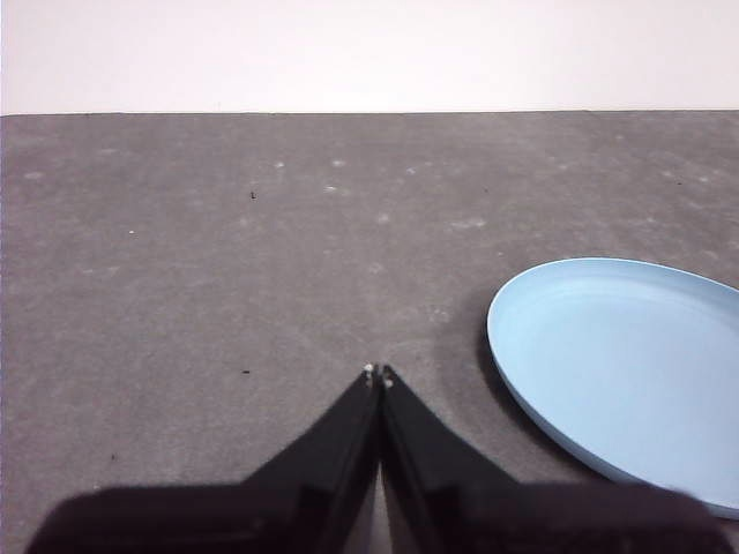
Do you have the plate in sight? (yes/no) Yes.
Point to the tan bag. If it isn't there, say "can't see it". can't see it
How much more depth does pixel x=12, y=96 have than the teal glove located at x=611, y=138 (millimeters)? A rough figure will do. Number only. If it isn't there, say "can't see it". can't see it
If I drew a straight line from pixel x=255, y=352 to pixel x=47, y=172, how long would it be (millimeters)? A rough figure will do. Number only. 363
